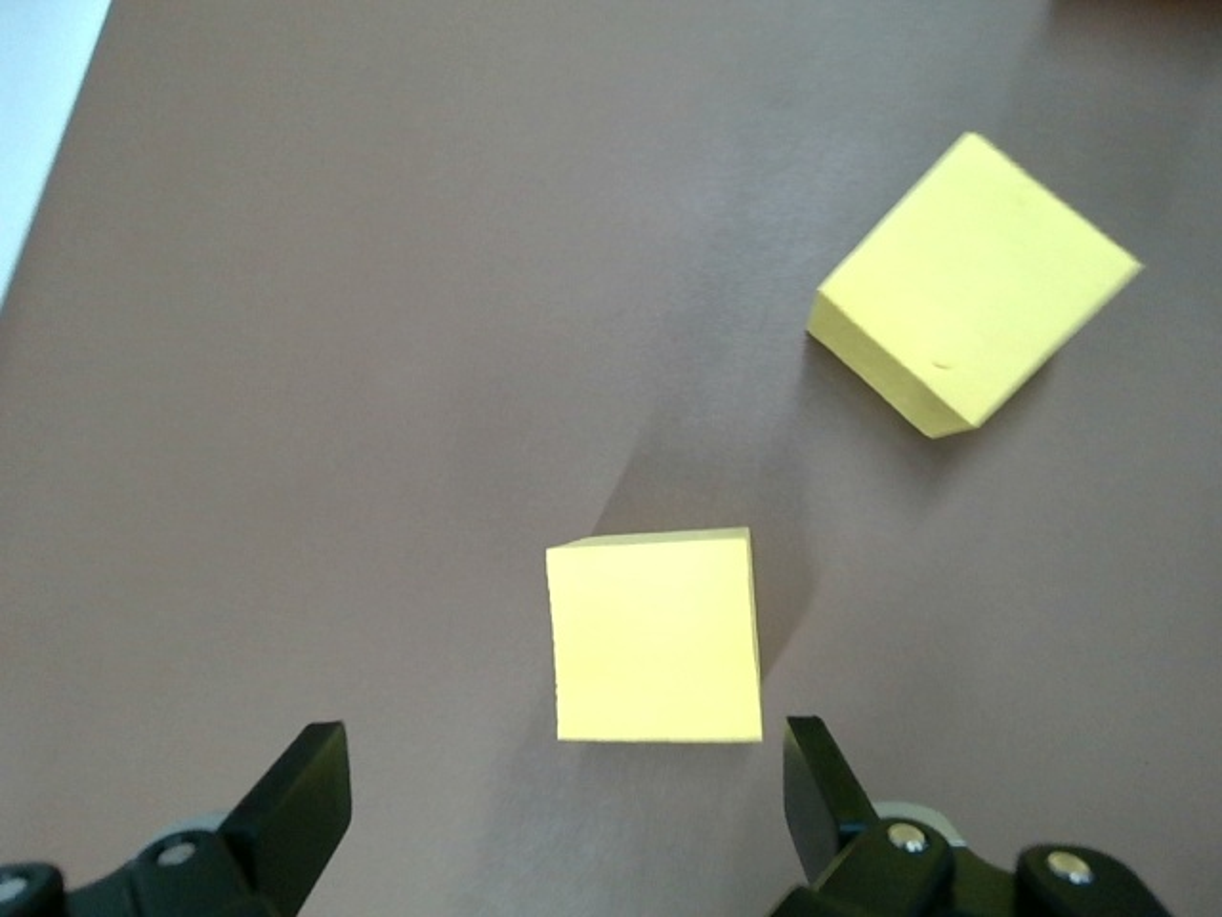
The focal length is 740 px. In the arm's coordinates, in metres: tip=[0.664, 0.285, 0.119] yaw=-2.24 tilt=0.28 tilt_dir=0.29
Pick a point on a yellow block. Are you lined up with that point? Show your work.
Yellow block: pixel (982, 272)
Going straight down, the gripper lands at: (617, 674)
Error right in the picture: about 0.105 m
Error up in the picture: about 0.114 m
Picture right, in the arm's axes = (cos(yaw), sin(yaw)) = (cos(-2.24), sin(-2.24)) = (-0.620, -0.784)
Picture up, in the arm's axes = (-sin(yaw), cos(yaw)) = (0.784, -0.620)
Move = error right * picture right + error up * picture up = 0.105 * (-0.620, -0.784) + 0.114 * (0.784, -0.620) = (0.024, -0.153) m
New position = tip + move = (0.664, 0.285) + (0.024, -0.153) = (0.688, 0.132) m
Distance to move = sqrt(0.024^2 + (-0.153)^2) = 0.155 m
Lined up (within 0.02 m)? 0.155 >= 0.02, so no
